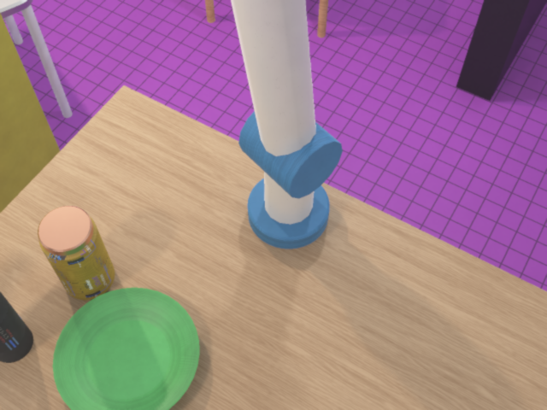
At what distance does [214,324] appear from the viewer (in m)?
1.025

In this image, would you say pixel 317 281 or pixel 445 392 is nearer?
pixel 445 392

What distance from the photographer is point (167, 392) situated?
956 millimetres

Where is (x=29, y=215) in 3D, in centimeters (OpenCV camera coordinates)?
(-39.8, 1.7, 112.8)

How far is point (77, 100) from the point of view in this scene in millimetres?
2162

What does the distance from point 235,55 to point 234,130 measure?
31.1 centimetres

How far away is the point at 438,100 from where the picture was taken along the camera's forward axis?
2.159 metres

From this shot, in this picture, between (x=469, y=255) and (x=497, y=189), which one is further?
(x=497, y=189)

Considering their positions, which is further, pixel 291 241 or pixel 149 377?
pixel 291 241

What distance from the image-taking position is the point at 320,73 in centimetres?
222.0

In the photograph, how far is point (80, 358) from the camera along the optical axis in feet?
3.245

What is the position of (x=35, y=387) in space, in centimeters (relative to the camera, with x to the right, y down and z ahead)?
(-33.6, 25.7, 97.4)

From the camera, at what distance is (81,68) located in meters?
2.235

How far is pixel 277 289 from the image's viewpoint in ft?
3.464

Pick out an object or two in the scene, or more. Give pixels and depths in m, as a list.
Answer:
- jar [76, 252]: 0.931 m

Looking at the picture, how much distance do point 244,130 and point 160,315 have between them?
303 mm

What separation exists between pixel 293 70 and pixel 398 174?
128.1 centimetres

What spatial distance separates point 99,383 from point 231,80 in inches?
54.98
